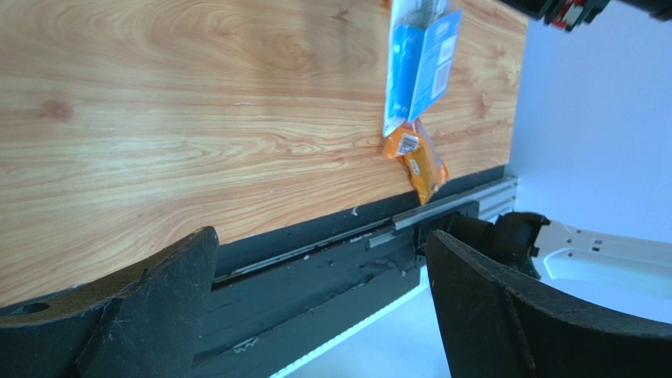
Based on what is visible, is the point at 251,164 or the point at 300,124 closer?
the point at 251,164

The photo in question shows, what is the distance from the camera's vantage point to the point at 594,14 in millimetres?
219

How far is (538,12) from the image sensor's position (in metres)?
0.233

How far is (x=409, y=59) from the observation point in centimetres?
26.6

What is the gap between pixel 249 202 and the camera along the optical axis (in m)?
0.342

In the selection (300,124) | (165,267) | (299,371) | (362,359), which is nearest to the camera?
(165,267)

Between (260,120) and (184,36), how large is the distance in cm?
9.0

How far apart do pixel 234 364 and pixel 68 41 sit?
0.291 metres

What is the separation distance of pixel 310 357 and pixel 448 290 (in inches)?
14.07

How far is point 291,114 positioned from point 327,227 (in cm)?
13.9

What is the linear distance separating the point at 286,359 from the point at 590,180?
2.203 ft

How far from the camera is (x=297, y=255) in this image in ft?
1.327

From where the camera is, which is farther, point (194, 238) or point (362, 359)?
point (362, 359)

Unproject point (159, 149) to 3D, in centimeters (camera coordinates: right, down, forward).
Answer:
(-12.8, -2.8, 27.4)

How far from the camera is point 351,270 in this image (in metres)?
0.464

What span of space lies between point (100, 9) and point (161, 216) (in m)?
0.142

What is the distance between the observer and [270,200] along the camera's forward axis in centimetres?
35.9

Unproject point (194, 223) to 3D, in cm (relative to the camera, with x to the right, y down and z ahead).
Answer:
(-11.4, 2.7, 30.6)

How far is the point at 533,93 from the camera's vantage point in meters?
0.779

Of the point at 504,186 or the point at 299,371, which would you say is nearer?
the point at 299,371

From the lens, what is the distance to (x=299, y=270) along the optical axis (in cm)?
40.2

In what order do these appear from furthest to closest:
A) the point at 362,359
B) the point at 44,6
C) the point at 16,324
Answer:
1. the point at 362,359
2. the point at 44,6
3. the point at 16,324

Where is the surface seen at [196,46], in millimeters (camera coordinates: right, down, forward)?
(-102, -104, 279)
